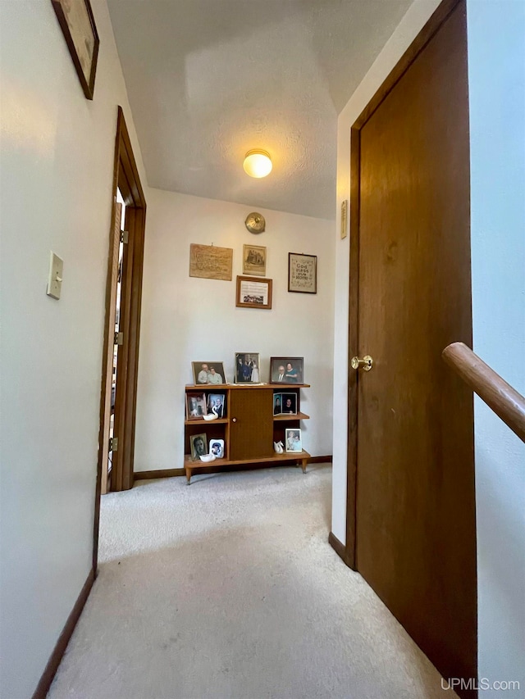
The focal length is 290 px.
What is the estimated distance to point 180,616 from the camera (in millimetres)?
1018

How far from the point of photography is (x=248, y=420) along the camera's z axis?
223 centimetres

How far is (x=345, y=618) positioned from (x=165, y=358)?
1.88 meters

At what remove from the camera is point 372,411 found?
4.00 ft

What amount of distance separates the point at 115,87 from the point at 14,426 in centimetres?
149

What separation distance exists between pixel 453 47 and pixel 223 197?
1.82 m

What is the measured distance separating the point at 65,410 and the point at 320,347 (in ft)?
7.08

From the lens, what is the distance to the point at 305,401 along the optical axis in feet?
8.64

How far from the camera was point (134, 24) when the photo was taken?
1186mm

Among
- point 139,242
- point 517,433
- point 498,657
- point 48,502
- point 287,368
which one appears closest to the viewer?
point 517,433

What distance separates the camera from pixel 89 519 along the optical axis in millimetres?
1129

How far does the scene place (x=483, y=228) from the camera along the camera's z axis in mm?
593

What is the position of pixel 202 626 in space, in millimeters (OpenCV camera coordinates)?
(-204, 936, 983)

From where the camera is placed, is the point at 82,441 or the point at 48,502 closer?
the point at 48,502

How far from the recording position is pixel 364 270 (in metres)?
1.30

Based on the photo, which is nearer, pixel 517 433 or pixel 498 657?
pixel 517 433

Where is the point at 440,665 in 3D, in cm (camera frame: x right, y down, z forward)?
(52, 92, 85)

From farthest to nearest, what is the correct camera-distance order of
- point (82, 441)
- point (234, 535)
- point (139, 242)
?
point (139, 242) → point (234, 535) → point (82, 441)

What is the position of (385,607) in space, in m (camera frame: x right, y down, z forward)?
(0.45, 0.96, 1.08)

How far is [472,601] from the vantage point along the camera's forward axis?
76 cm

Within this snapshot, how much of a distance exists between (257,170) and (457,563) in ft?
7.07

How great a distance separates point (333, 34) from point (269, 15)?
0.27m

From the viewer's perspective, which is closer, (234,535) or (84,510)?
(84,510)
